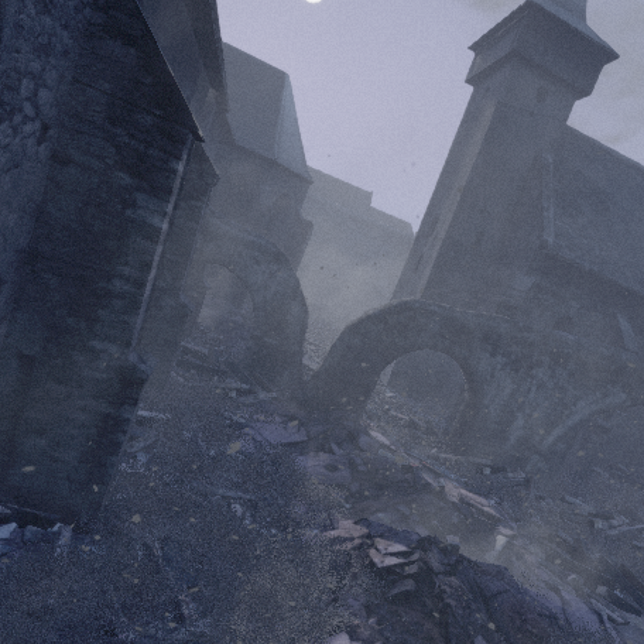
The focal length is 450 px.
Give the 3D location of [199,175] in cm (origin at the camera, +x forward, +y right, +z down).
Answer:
(907, -236, -287)

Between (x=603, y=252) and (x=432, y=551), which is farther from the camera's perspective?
(x=603, y=252)

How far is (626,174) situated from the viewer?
63.4 ft

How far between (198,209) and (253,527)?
6.05 metres

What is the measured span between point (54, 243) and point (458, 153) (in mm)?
17747

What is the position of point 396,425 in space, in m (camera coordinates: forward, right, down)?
(13.56, 2.29, 3.15)

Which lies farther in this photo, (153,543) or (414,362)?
(414,362)

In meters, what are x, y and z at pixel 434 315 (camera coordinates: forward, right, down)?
(11.62, 2.96, -0.17)

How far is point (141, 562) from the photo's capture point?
16.2ft

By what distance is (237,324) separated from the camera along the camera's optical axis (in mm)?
17383

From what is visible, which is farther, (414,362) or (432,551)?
(414,362)

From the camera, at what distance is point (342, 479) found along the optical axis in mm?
8744

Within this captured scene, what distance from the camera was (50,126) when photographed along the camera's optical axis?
463 cm

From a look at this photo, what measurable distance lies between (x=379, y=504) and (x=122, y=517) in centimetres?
439

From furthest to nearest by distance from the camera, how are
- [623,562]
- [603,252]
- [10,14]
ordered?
[603,252] > [623,562] > [10,14]

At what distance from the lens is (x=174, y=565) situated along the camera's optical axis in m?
5.37

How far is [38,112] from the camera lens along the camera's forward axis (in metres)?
4.35

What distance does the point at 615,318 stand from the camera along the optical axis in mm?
16388

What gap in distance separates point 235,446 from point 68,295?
15.3 ft

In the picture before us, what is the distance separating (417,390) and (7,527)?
49.8ft

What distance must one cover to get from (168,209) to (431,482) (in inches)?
297

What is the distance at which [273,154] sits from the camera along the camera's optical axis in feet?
71.2

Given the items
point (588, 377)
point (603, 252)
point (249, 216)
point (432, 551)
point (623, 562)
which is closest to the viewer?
point (432, 551)
